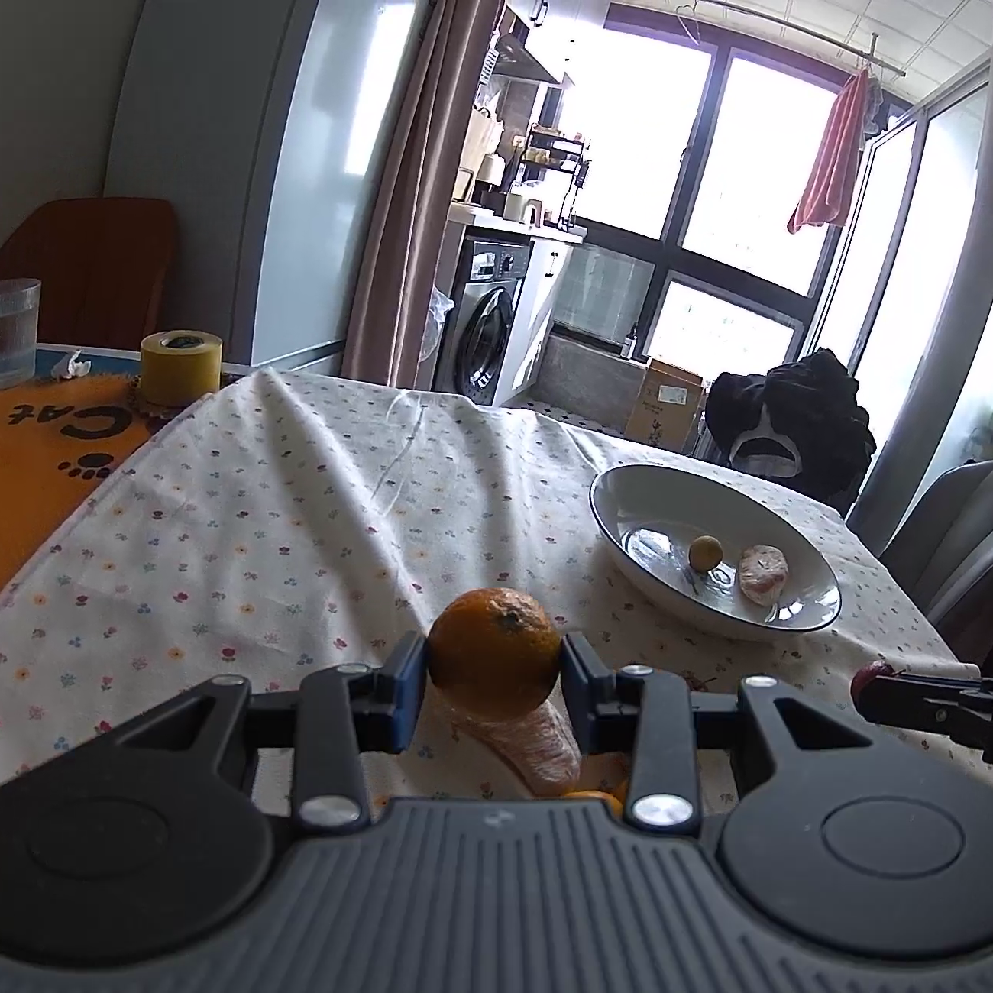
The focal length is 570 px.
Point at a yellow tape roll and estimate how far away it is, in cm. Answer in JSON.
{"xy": [182, 363], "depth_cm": 42.9}
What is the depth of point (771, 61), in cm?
191.1
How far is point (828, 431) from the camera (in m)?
1.152
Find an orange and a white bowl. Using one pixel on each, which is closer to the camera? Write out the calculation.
Orange: pixel (492, 649), depth ≈ 13.1 cm
White bowl: pixel (648, 512), depth ≈ 44.6 cm
Depths: 13.1 < 44.6
Closer to the camera: orange
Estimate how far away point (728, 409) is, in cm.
127.1
